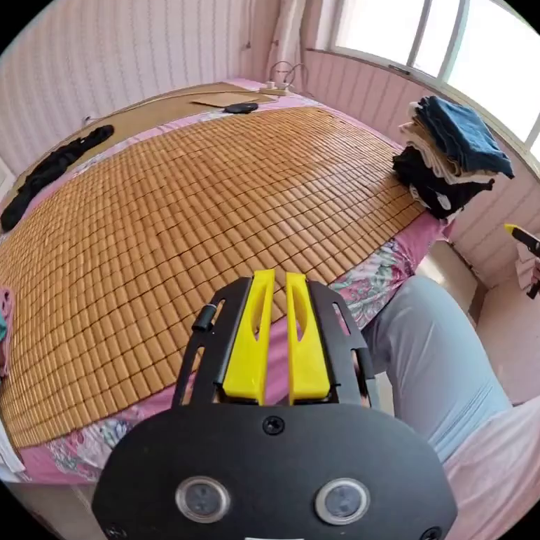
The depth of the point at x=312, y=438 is 4.1 cm.
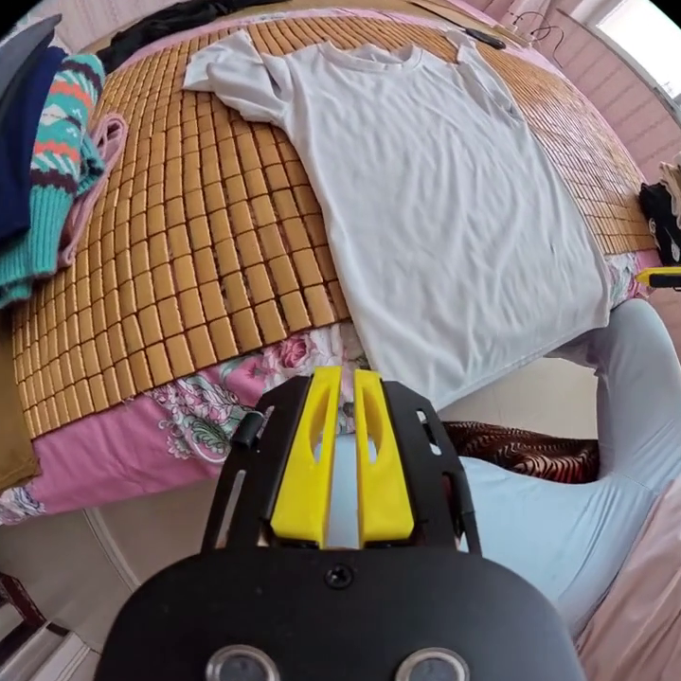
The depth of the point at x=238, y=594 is 3.6 cm.
